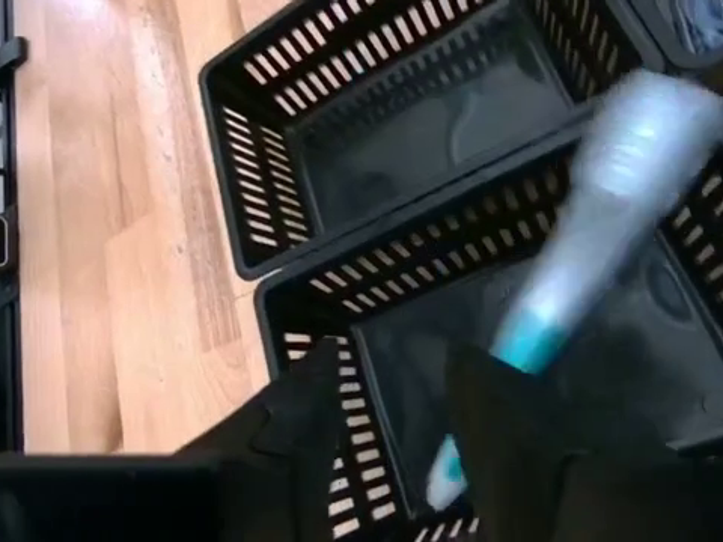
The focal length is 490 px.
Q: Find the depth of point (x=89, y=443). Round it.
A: around 0.28 meters
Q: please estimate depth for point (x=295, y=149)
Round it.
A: around 0.26 meters
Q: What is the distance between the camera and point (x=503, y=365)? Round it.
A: around 0.09 meters
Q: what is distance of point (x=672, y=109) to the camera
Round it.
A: around 0.13 meters
